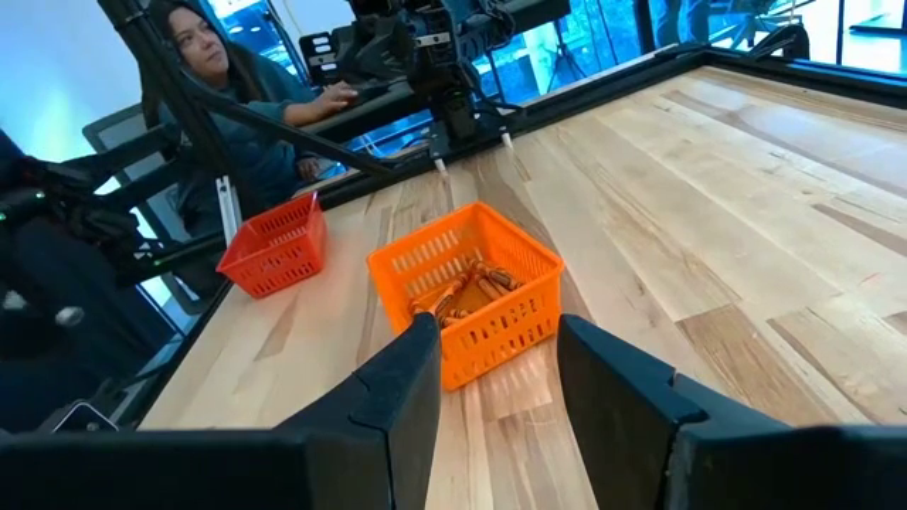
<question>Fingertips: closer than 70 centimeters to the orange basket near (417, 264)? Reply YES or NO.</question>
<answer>YES</answer>
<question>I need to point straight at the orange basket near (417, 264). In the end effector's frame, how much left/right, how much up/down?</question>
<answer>5.1 centimeters to the left, 9.5 centimeters down</answer>
